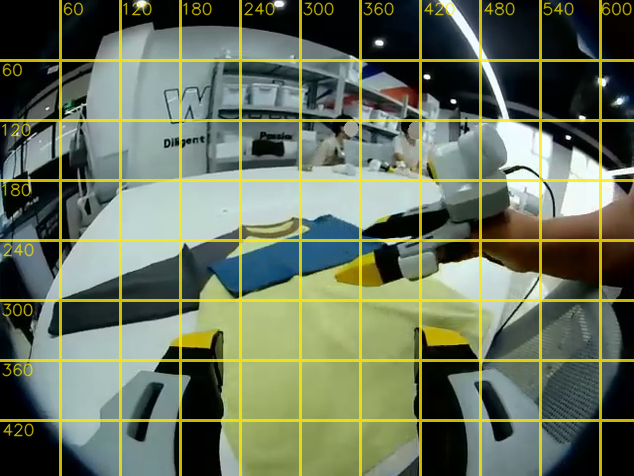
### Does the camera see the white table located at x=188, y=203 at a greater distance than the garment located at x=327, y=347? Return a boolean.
True

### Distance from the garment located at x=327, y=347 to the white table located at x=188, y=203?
~57.2 centimetres.

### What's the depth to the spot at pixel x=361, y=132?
~340.9 centimetres.

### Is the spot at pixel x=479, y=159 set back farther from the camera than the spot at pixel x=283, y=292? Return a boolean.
False

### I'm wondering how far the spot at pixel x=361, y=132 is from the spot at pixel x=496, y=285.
~370.5 centimetres.

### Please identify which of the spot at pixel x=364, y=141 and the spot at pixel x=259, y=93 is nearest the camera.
The spot at pixel x=259, y=93.

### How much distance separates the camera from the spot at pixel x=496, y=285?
~30.9 centimetres.

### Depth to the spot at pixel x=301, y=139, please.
~230.0 centimetres.

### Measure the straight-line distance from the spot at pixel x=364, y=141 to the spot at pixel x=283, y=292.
~385.4 centimetres.

